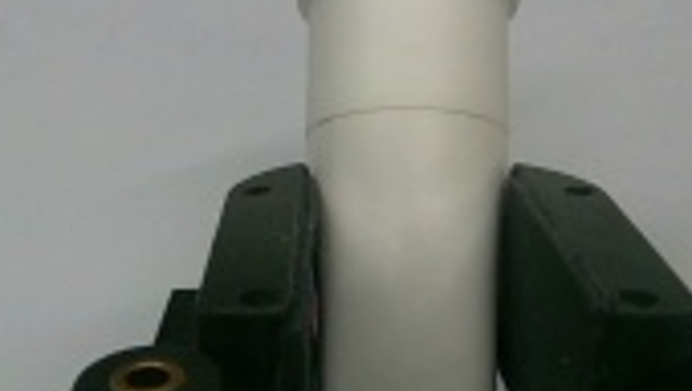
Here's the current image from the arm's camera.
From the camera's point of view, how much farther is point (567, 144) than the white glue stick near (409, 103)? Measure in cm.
About 5.5 centimetres further away.

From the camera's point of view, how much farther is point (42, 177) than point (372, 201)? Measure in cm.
About 6.4 centimetres further away.

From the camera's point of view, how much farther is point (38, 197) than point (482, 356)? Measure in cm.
About 6.3 centimetres further away.

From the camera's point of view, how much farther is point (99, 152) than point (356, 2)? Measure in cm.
About 6.0 centimetres further away.

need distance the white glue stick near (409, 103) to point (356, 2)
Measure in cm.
~1.4 centimetres

